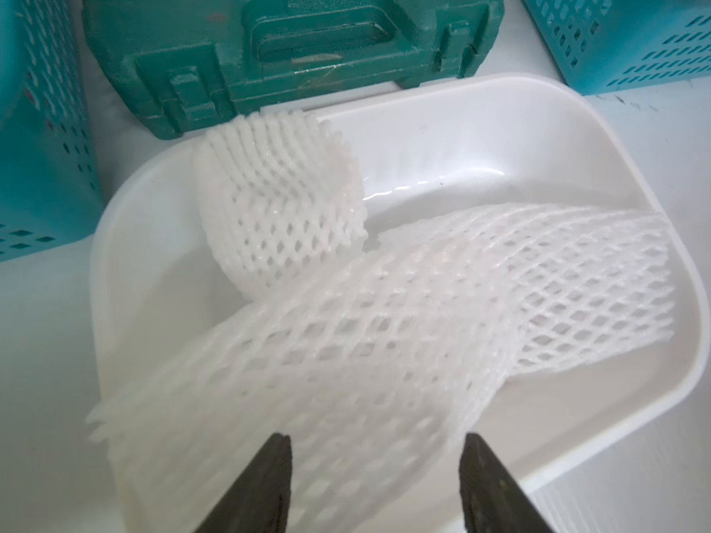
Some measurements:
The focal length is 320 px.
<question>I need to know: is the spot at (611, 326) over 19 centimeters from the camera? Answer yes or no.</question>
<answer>No.</answer>
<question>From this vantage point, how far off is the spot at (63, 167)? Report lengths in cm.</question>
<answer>14.6</answer>
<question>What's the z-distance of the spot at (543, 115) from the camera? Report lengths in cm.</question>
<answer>17.3</answer>
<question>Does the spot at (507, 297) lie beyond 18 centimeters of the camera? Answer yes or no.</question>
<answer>No.</answer>
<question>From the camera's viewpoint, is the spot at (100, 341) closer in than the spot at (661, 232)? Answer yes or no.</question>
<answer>Yes.</answer>
